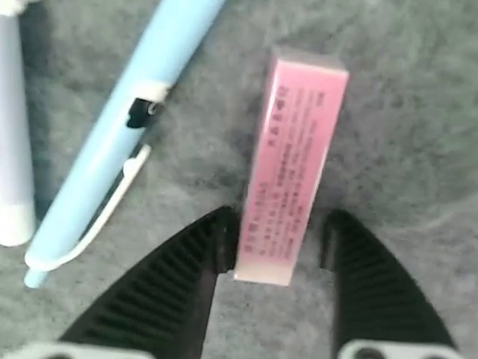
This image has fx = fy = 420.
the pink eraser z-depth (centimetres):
10.2
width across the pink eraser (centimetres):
1.7
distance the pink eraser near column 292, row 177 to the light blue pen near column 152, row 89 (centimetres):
3.9
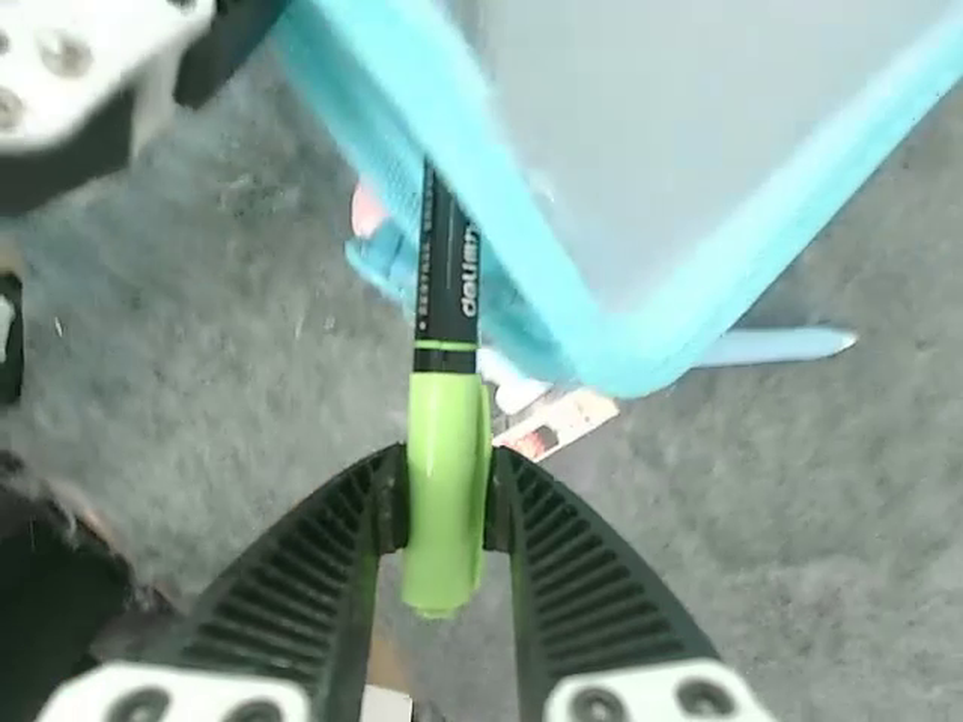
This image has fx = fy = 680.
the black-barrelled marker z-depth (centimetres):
12.9
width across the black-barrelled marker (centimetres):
1.6
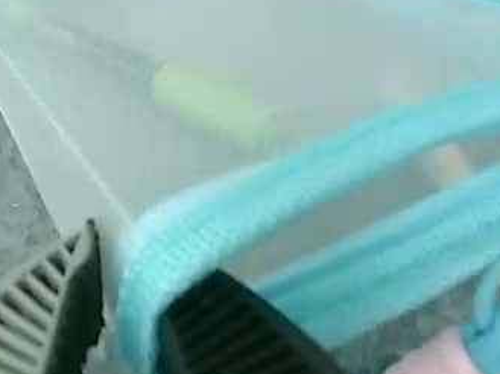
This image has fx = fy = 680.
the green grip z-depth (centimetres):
19.7
